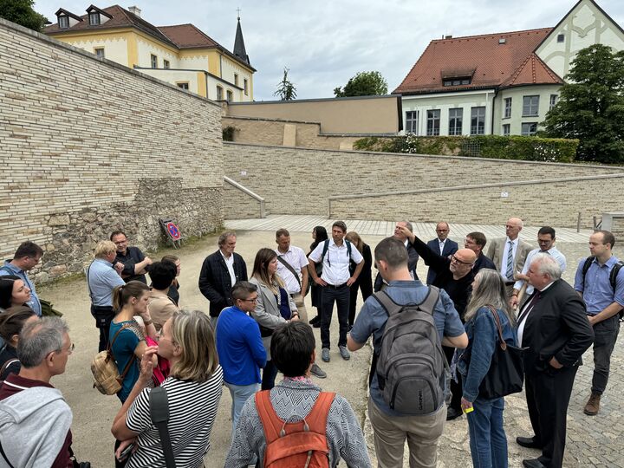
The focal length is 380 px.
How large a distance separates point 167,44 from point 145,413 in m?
48.2

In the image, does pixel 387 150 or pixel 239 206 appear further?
pixel 387 150

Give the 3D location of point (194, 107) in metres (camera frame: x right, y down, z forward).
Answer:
(-4.71, -5.09, 15.19)

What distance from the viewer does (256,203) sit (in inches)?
842

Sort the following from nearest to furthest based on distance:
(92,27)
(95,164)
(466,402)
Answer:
(466,402) → (95,164) → (92,27)

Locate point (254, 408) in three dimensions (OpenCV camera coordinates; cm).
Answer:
(-26, 80, 174)

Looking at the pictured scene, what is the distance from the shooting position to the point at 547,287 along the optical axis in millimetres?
3049

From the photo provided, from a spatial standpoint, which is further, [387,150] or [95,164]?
[387,150]

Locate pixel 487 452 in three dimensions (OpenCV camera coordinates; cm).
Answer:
(130, 162, 281)

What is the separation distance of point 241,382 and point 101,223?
9.43m

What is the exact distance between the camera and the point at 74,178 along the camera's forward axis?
32.0 ft

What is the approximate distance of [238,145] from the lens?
23750 millimetres

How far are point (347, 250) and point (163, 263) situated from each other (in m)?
2.63

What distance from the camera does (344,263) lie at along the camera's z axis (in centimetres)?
532

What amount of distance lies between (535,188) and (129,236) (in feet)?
60.3

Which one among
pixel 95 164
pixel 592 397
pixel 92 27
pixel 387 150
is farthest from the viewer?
pixel 92 27

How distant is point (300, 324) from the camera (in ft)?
6.54

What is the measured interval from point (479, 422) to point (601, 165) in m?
25.2

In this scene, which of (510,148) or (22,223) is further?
(510,148)

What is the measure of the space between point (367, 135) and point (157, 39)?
91.9 feet

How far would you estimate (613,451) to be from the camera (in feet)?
11.1

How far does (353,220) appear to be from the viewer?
20016 mm

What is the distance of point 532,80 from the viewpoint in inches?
1390
